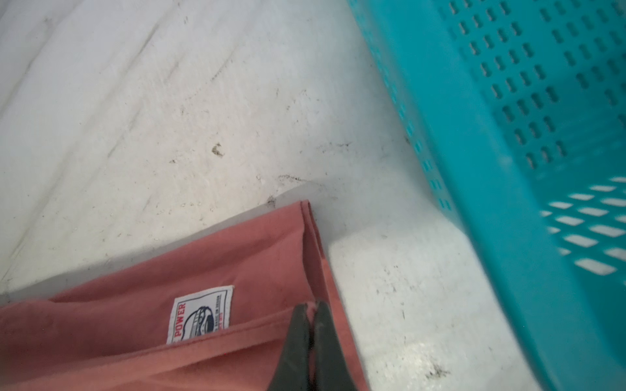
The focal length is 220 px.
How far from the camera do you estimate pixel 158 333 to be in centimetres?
14.6

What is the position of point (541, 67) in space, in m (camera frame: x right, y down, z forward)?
(0.145, -0.072, 0.137)

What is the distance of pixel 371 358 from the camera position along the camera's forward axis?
0.14 m

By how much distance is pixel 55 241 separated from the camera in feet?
0.58

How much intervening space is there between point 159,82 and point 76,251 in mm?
142

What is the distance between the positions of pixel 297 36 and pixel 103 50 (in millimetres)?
168

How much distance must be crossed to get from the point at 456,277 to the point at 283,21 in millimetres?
206

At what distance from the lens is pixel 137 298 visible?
0.514 feet

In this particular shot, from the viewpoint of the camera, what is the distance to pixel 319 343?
7.0 cm

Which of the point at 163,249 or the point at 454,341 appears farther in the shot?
the point at 163,249

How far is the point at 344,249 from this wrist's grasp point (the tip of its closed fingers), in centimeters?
6.0

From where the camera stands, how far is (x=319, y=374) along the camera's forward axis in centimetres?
6.0

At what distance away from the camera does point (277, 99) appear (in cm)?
16.2

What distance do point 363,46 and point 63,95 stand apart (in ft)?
0.83

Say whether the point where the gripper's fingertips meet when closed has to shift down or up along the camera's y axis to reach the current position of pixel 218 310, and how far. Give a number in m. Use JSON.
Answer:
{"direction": "down", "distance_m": 0.022}

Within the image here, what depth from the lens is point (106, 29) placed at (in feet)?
0.61

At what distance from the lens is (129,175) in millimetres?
173

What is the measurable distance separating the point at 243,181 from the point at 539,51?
208 mm

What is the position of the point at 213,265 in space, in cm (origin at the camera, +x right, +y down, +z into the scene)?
(-6.8, 4.9, 15.5)

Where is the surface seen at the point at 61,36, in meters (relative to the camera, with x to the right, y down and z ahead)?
(-0.220, -0.127, 0.193)

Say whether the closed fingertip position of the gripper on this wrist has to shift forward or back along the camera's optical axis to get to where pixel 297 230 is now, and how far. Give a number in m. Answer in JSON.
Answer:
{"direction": "forward", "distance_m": 0.052}

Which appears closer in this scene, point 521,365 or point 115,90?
point 521,365

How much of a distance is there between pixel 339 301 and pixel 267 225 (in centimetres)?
6.6

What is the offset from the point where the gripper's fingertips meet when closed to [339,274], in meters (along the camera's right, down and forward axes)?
(0.021, 0.002, 0.053)
